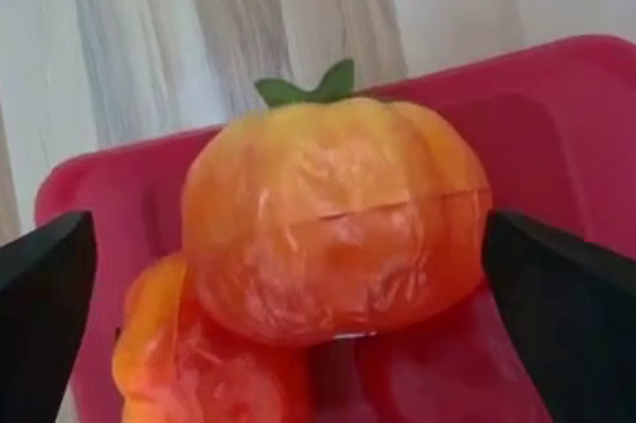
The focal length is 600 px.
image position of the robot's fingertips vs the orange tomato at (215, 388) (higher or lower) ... Higher
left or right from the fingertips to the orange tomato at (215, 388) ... Left
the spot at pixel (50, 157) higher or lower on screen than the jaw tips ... Higher
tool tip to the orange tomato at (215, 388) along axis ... 3.8 centimetres
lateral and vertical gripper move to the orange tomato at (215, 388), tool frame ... Left: 1.6 centimetres / down: 6.9 centimetres
